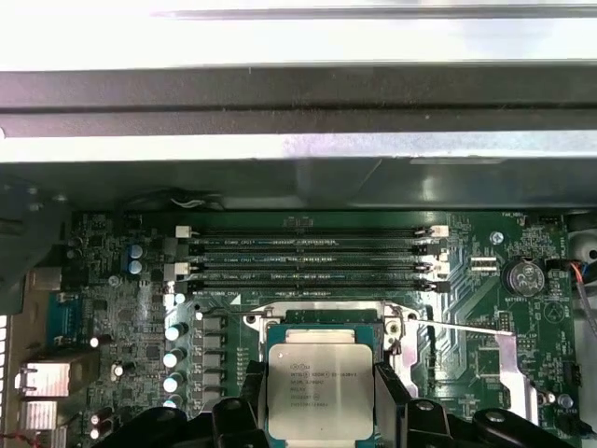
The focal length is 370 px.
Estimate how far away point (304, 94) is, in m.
0.07
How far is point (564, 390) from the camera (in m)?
0.21
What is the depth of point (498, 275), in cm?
21.8
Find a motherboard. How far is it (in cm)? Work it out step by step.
Location: (181, 296)
Edges: (48, 329), (573, 328)
Span in pixels = sqrt((573 - 48)^2 + (329 - 328)^2) = 525 px
Real span: about 30.4 cm
Distance from the camera = focal length * real span / span in pixels = 370 * 30.4 / 525 = 21.4 cm
